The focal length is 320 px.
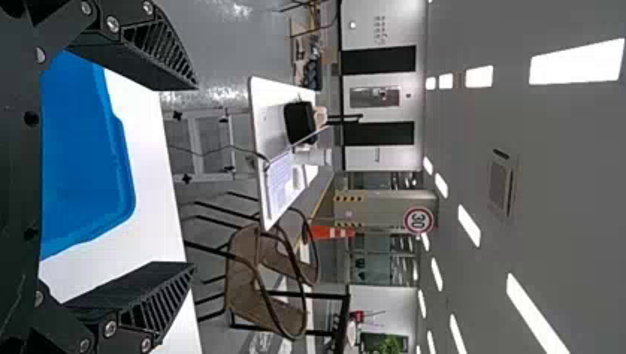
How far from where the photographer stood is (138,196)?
1.685 ft

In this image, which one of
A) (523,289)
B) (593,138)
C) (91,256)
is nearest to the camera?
(91,256)

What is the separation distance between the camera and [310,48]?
17.668ft

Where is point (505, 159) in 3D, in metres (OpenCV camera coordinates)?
(2.378, -0.222, 3.955)

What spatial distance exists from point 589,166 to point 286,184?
2.467 m

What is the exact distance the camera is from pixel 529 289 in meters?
3.448

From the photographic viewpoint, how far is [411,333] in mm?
10010

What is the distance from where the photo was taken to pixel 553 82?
2.807 meters

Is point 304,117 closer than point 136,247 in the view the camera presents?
No

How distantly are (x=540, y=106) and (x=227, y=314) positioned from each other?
3526 mm

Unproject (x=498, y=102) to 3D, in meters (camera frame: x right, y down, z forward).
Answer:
(2.500, -1.011, 4.323)

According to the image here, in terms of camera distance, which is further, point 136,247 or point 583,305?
point 583,305

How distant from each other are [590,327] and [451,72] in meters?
5.492

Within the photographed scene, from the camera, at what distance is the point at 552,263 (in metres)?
3.011

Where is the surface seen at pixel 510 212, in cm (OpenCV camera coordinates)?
(241.3, 43.9, 392.2)

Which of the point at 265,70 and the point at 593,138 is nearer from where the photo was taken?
the point at 593,138

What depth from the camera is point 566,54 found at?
260.8 cm

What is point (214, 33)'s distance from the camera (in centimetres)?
238.7

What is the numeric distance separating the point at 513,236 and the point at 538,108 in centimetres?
154.2

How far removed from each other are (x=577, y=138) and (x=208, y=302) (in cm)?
316.4

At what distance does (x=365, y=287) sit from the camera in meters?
11.082

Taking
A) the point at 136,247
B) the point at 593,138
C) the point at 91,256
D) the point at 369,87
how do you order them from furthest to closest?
the point at 369,87 → the point at 593,138 → the point at 136,247 → the point at 91,256

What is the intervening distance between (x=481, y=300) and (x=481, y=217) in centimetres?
130.5
